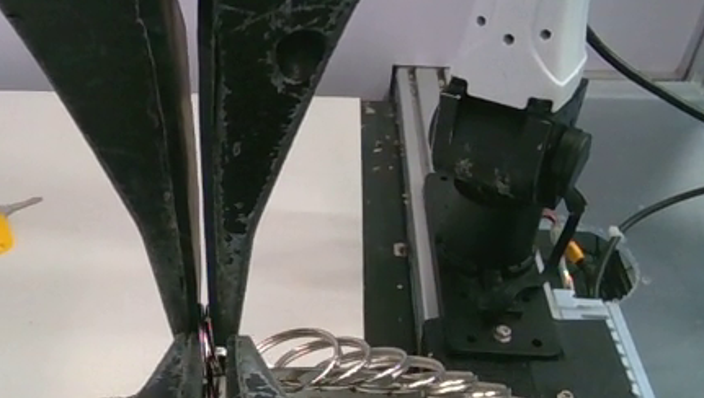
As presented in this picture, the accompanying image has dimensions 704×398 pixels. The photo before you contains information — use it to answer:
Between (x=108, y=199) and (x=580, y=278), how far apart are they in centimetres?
37.3

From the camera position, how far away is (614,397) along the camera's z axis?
1.433 ft

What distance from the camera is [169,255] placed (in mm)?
124

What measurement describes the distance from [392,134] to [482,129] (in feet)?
0.878

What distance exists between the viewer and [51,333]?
45.0cm

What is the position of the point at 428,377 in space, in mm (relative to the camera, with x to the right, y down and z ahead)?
(16, 39, 157)

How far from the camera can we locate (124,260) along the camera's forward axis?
0.518 meters

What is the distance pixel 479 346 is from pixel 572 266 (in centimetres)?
12.4

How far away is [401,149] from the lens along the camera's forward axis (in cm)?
68.1

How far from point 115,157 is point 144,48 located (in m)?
0.022

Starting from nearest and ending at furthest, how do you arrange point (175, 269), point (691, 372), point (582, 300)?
1. point (175, 269)
2. point (691, 372)
3. point (582, 300)

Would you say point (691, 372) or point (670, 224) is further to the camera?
point (670, 224)

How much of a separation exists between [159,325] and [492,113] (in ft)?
0.823

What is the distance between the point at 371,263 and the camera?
1.774ft

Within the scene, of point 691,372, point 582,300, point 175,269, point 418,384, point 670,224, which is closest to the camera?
point 175,269

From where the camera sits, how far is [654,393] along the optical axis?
0.447 meters

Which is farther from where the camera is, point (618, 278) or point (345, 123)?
point (345, 123)

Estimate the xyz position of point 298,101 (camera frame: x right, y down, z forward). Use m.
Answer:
(-0.008, -0.014, 0.104)

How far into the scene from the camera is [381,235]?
1.862ft

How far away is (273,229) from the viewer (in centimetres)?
56.1

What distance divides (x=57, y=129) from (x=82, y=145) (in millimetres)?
43

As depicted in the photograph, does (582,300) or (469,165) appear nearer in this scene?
(469,165)

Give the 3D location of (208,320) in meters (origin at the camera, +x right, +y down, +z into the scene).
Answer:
(-0.029, 0.025, 0.139)
